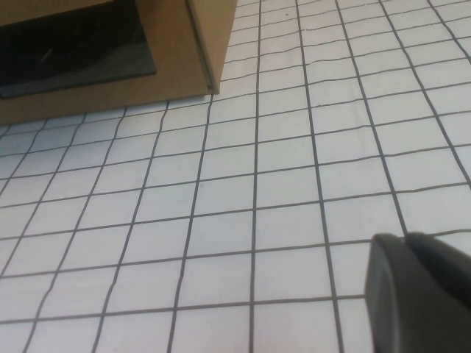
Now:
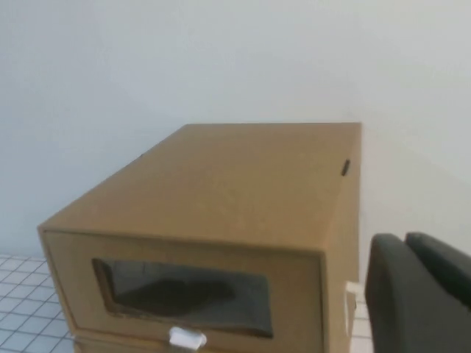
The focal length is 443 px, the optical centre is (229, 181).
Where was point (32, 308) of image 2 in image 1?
out of view
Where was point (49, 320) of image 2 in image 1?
out of view
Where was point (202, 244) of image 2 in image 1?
out of view
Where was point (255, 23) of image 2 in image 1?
out of view
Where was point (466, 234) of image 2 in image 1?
out of view
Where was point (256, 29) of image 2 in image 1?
out of view
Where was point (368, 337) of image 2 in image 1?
[248, 5]
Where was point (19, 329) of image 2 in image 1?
out of view
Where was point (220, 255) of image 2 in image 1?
out of view
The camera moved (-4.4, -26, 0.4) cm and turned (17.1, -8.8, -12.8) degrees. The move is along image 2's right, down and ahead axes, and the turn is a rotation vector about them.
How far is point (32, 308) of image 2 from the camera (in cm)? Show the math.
In image 1: out of view, so can't triangulate
Depth ≈ 80.0 cm
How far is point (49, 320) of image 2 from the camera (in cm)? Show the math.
In image 1: out of view, so can't triangulate
Depth ≈ 76.6 cm
